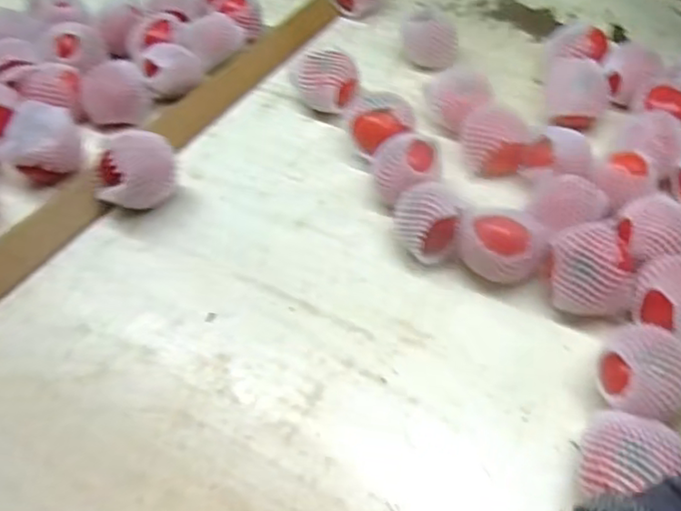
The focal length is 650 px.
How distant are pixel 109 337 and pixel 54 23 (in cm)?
49.4

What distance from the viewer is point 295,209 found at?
79.0 centimetres

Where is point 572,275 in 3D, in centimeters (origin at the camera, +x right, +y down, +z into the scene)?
(22.7, 2.0, 61.0)

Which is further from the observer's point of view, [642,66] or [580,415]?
[642,66]

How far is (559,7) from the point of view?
0.989m

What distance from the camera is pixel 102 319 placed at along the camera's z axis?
2.327ft

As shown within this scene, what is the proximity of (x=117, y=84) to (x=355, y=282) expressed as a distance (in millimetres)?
431

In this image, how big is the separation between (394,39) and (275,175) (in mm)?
342

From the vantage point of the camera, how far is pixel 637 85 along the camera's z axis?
78.7cm

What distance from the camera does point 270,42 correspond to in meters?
0.990

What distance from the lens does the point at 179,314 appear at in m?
0.709

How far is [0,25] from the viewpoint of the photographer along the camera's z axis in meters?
1.009

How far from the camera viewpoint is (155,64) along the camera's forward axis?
34.81 inches

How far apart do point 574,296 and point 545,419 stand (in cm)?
12.3

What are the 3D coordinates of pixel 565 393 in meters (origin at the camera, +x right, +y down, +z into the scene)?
(0.212, 0.130, 0.593)

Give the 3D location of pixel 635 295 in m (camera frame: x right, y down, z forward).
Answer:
(0.295, 0.040, 0.616)

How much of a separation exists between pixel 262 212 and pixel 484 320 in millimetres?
300

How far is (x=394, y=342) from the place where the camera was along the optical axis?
663 millimetres

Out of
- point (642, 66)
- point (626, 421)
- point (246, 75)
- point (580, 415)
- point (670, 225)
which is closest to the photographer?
point (626, 421)

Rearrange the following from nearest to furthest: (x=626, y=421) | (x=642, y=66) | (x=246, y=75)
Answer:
1. (x=626, y=421)
2. (x=642, y=66)
3. (x=246, y=75)

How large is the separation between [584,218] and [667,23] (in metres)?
0.497

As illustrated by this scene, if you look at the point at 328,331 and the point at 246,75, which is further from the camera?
the point at 246,75
